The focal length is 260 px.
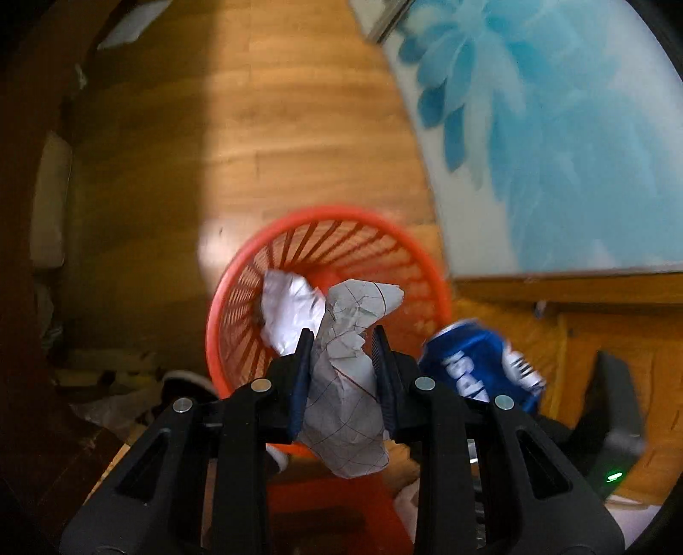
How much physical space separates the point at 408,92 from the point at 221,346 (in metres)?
0.711

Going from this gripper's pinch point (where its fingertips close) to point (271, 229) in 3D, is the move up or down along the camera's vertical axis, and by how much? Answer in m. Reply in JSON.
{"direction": "up", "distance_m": 0.078}

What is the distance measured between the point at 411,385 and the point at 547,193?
1.417 ft

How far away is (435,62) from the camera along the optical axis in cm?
43.4

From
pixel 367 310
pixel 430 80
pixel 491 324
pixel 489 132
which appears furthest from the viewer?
pixel 491 324

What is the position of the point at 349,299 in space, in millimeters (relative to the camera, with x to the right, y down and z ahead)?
(4, 11, 123)

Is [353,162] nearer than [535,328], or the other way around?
[353,162]

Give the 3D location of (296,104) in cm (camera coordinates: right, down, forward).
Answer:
(-10.2, -39.0, 50.4)

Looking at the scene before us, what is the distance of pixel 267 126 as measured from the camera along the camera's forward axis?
483 millimetres

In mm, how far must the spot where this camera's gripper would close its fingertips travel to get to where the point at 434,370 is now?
97

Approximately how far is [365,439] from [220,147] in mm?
549

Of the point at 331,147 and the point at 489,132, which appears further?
the point at 331,147

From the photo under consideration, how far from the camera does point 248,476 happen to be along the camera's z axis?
43mm

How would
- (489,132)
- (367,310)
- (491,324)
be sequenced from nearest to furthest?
1. (367,310)
2. (489,132)
3. (491,324)

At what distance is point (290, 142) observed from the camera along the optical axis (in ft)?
1.637

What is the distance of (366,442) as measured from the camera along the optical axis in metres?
0.090

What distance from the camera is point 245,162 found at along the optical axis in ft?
1.538

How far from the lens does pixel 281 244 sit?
0.971 feet

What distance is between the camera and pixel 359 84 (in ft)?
1.830

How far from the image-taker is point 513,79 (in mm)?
287

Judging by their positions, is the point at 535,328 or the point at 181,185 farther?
the point at 535,328

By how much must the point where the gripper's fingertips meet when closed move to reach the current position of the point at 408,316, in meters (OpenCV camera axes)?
(0.095, 0.023, 0.231)

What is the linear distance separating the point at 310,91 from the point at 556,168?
0.544 metres

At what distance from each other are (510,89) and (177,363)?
2.601 feet

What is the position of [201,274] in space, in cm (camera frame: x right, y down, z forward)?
(-25.7, -0.3, 43.9)

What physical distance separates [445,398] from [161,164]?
58.7 centimetres

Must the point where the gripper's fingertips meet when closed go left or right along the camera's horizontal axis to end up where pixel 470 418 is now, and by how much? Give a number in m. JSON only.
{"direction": "right", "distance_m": 0.039}
